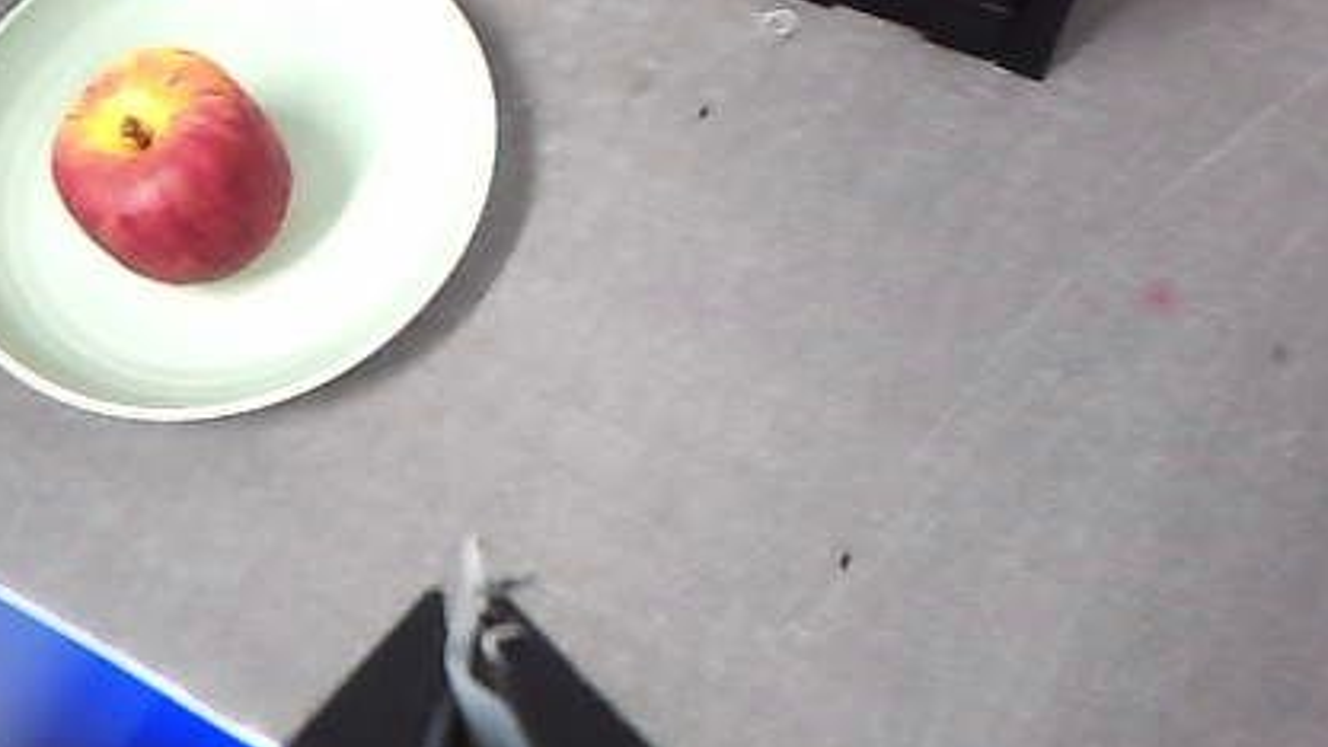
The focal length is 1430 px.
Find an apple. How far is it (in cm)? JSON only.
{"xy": [170, 164], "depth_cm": 44.1}
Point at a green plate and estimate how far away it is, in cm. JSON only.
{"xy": [362, 59], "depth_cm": 52.1}
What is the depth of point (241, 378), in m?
0.475
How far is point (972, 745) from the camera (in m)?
0.412
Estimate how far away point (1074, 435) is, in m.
0.442
